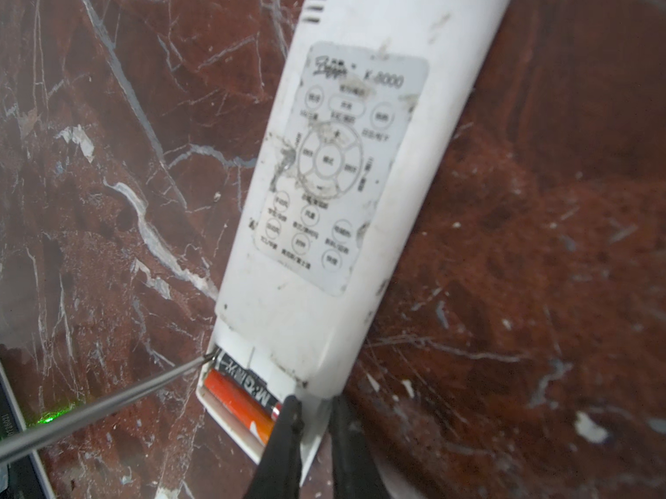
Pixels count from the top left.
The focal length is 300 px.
[request] What side-to-side motion aligns the claw with the white plastic slab-shaped remote control at pixel x=391, y=41?
[reply] right 21 millimetres
[request] How far to go forward till I'm level with the white plastic slab-shaped remote control at pixel x=391, y=41?
[reply] around 25 millimetres
[request] Need the vertical delta between the gripper's pointing axis and the white plastic slab-shaped remote control at pixel x=391, y=41 in end-effector coordinates.
[reply] up 96 millimetres
